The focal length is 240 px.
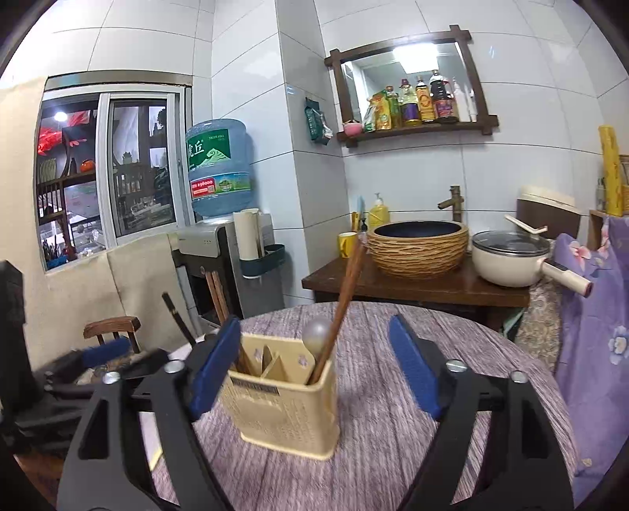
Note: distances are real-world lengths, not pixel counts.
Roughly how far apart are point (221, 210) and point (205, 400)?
0.891 m

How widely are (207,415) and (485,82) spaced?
1432 mm

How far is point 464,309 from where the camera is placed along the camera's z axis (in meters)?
0.621

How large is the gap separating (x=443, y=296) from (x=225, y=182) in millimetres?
830

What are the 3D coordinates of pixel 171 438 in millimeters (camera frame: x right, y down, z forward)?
(-42, 54, 46)

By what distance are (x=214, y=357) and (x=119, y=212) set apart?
106.9 cm

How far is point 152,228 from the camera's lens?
2.956ft

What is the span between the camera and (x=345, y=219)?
3.922 ft

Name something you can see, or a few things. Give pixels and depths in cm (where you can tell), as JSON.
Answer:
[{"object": "water dispenser", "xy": [220, 220]}, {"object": "silver spoon bowl", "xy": [317, 332], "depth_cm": 23.0}, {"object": "holder", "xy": [283, 413], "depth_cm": 20.4}, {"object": "woven basin", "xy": [419, 248], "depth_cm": 67.3}]

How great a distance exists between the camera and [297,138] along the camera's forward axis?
2.839 ft

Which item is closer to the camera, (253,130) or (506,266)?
(506,266)

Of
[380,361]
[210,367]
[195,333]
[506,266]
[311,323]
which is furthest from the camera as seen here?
[195,333]

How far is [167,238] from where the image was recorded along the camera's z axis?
0.928 meters

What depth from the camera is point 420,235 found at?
94.0 cm

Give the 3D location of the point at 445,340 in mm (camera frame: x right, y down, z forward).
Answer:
(264, 176, 417)

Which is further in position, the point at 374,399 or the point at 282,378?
the point at 374,399

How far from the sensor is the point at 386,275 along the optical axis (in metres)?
0.819

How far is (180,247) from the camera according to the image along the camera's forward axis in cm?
92.6
